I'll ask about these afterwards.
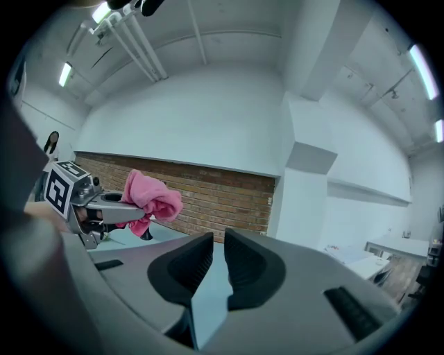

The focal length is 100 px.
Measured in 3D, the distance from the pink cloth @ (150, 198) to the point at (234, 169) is 72.3 cm.
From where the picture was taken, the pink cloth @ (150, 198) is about 13.8 cm away.
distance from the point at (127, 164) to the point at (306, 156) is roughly 189.9 cm
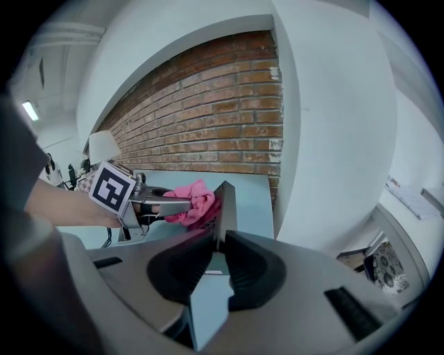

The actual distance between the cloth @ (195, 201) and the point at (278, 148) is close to 40.0 cm.
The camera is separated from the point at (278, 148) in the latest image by 40.9 cm.
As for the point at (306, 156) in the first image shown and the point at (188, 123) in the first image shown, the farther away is the point at (188, 123) in the first image shown.
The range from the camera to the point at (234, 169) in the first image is 82.4 cm.
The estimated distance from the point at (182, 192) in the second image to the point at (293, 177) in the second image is 30.4 cm.
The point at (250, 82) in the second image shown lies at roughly 33.2 cm from the camera.
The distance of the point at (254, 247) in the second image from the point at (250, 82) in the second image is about 52.4 cm.
